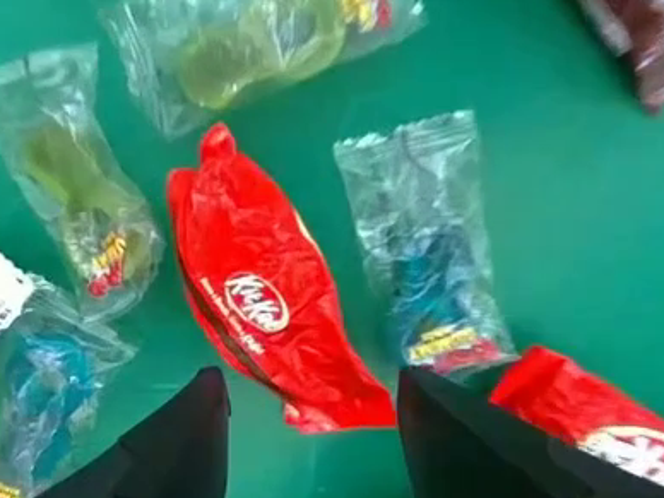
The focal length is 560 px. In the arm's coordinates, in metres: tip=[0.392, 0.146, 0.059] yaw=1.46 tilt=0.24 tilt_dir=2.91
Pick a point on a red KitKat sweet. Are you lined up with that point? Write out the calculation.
Red KitKat sweet: pixel (267, 308)
Going straight down, the gripper lands at: (294, 360)
Gap right in the picture: about -0.007 m
Gap up in the picture: about 0.013 m
Picture right, in the arm's axes = (cos(yaw), sin(yaw)) = (cos(1.46), sin(1.46)) = (0.111, 0.994)
Picture up, in the arm's axes = (-sin(yaw), cos(yaw)) = (-0.994, 0.111)
Move = gap right * picture right + gap up * picture up = -0.007 * (0.111, 0.994) + 0.013 * (-0.994, 0.111) = (-0.014, -0.006) m
New position = tip + move = (0.392, 0.146) + (-0.014, -0.006) = (0.378, 0.140) m
Distance to move = sqrt((-0.014)^2 + (-0.006)^2) = 0.015 m
Lined up (within 0.02 m)? 0.015 < 0.02, so yes
